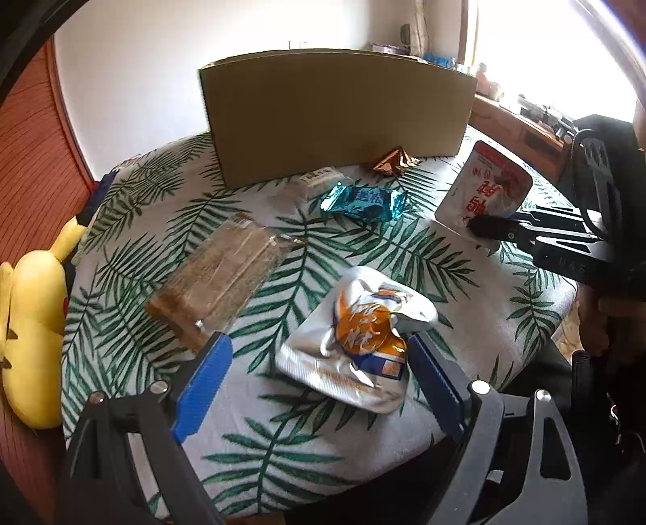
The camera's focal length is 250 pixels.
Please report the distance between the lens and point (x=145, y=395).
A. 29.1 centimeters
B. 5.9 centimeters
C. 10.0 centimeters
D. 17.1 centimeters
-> B
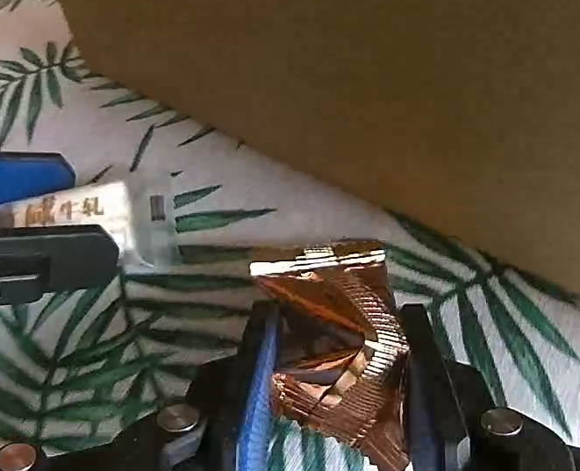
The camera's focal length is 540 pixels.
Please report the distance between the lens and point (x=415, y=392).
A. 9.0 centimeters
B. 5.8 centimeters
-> A
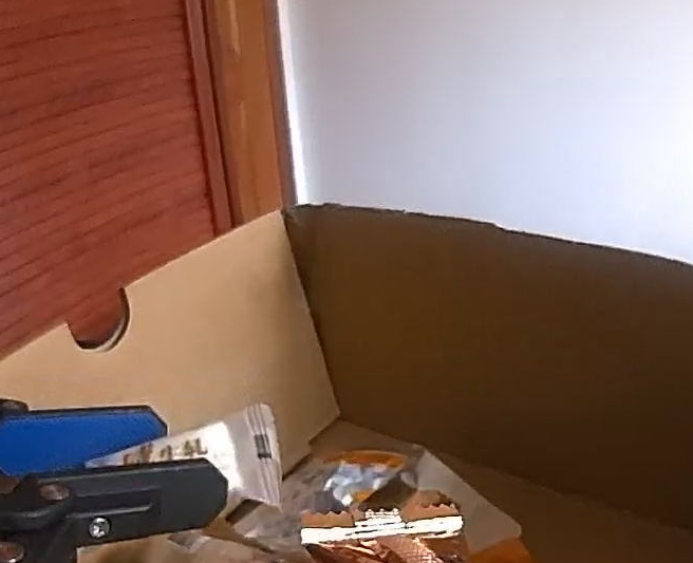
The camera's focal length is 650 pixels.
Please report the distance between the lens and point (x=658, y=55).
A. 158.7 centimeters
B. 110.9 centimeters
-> A
